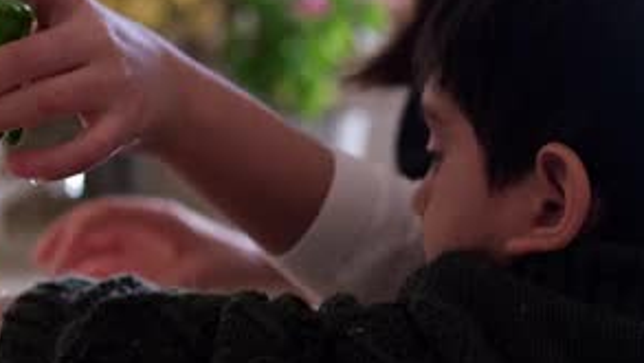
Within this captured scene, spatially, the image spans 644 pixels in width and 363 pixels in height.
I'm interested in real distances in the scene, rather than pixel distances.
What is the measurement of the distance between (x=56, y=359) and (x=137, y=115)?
16cm

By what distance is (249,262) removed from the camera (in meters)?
1.30

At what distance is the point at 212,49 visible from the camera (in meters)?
2.28

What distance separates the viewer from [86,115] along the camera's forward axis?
2.97 feet

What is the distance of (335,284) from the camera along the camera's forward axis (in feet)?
3.79

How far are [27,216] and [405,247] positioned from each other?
3.90ft

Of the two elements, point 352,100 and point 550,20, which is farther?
point 352,100

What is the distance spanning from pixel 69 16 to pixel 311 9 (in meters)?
1.32

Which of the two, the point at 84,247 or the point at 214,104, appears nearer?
the point at 214,104

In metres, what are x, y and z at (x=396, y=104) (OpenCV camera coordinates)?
(0.10, -0.11, 2.48)

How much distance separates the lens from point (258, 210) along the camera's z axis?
3.60 feet

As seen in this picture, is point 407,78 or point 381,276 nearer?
point 381,276

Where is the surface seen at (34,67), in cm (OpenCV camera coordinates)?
(-14, -5, 87)

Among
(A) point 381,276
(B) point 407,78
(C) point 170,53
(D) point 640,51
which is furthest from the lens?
(B) point 407,78

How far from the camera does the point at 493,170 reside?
847mm

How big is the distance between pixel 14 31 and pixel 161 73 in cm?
8

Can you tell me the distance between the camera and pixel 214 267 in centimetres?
127

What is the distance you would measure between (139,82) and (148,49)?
26mm

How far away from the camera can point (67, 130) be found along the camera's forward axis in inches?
81.6

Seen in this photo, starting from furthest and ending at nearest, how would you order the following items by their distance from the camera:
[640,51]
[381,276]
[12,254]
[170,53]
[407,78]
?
[12,254]
[407,78]
[381,276]
[170,53]
[640,51]

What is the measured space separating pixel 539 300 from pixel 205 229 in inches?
20.9

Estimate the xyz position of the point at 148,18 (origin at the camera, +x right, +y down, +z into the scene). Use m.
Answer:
(-0.21, -0.19, 2.16)

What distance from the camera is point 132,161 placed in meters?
2.21
